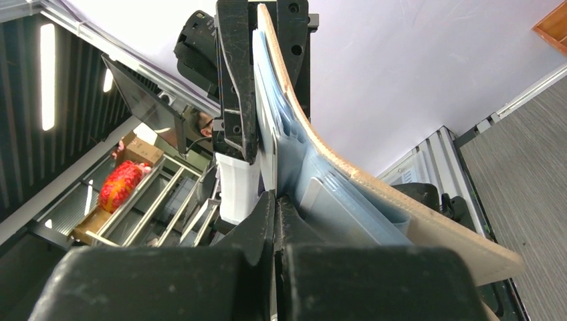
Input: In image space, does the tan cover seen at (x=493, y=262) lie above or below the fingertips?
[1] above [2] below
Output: 2
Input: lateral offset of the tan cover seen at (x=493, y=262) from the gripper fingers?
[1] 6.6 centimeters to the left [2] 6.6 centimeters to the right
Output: 2
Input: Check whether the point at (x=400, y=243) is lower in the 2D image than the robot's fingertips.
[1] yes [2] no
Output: 1
